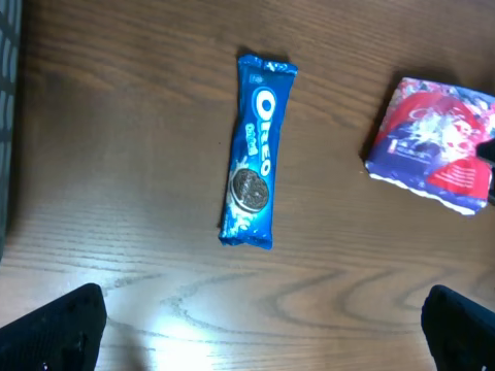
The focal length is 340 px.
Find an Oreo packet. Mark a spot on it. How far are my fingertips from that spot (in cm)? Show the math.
Where the fingertips would meet: at (257, 304), depth ≈ 9.5 cm
Oreo packet: at (266, 76), depth ≈ 34.2 cm
Ahead = object depth − fingertip depth = 34.2 − 9.5 = 24.7 cm
Right of the fingertips ≈ 0.6 cm
Down from the fingertips ≈ -14.6 cm
Distance = √(ahead² + right² + down²) = √(24.7² + 0.6² + (-14.6)²) = 28.7 cm
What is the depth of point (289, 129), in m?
0.384
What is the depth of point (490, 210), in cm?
50.0
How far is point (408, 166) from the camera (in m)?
0.374
